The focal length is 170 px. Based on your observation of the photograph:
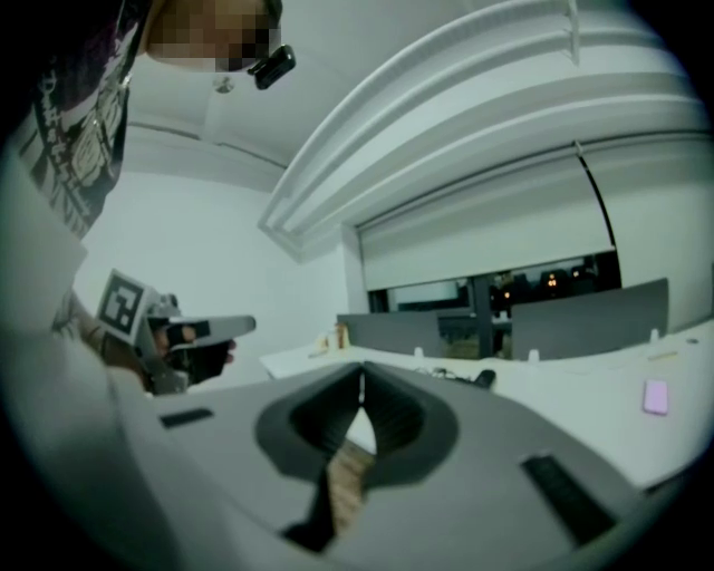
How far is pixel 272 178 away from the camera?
6.281 ft

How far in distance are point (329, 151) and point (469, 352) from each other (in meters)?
2.33

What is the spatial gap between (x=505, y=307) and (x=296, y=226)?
80.57 inches

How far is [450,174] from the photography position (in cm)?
83.6

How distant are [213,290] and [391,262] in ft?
5.26

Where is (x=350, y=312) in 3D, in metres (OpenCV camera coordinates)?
(-0.079, 0.241, 1.357)

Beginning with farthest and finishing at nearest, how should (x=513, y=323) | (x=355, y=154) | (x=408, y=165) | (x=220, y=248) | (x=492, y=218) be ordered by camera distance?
(x=220, y=248) > (x=355, y=154) > (x=408, y=165) > (x=492, y=218) > (x=513, y=323)

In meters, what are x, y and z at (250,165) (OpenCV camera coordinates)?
(-1.430, -1.532, 1.696)

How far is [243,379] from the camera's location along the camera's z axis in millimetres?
1293

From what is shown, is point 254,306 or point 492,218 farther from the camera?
point 254,306

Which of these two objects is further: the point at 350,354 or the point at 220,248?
the point at 220,248

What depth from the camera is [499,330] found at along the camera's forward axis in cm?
82.6

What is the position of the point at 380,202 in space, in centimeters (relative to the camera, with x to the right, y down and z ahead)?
(14.7, -58.3, 114.1)

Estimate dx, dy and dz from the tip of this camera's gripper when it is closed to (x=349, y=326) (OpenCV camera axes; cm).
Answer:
(-7.2, 26.3, 110.8)

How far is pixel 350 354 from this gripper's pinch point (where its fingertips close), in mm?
1029

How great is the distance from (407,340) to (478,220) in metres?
0.81

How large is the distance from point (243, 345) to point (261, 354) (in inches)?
7.82

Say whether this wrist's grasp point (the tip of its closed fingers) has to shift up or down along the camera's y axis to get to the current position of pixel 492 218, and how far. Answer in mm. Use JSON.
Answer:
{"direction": "up", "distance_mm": 425}

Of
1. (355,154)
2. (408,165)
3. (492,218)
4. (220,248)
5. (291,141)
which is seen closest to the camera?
(492,218)

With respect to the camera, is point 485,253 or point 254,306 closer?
point 485,253

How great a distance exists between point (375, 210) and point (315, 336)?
1.40m

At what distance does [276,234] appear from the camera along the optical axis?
1.78 meters

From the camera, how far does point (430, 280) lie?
1079 mm

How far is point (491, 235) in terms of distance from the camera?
0.80 m

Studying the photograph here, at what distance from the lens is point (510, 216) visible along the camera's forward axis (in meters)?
0.71

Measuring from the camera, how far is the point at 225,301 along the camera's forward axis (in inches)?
52.13

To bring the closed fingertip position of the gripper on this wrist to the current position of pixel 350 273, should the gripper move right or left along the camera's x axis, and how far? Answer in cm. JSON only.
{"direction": "left", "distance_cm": 7.4}
